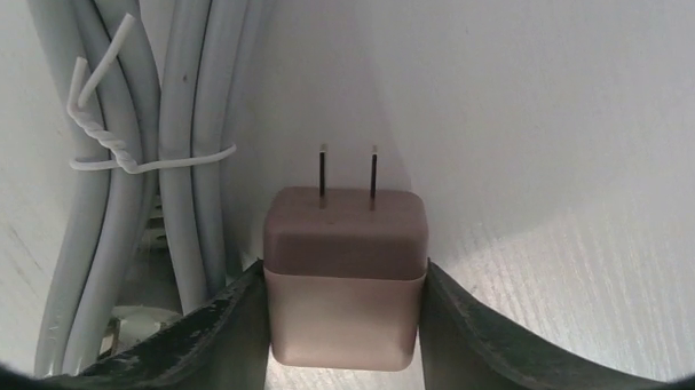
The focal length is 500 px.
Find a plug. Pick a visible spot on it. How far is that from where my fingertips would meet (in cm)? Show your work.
Where the fingertips would meet: pixel (345, 269), depth ≈ 14.9 cm
Plug: pixel (345, 238), depth ≈ 11.7 cm
Ahead = object depth - fingertip depth = 11.7 - 14.9 = -3.2 cm
Right of the fingertips ≈ 0.0 cm
Down from the fingertips ≈ -1.1 cm
Total distance = √(ahead² + right² + down²) = √((-3.2)² + 0.0² + (-1.1)²) = 3.4 cm
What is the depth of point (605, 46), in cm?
12.3
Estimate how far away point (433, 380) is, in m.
0.119
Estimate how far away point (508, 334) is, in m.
0.090
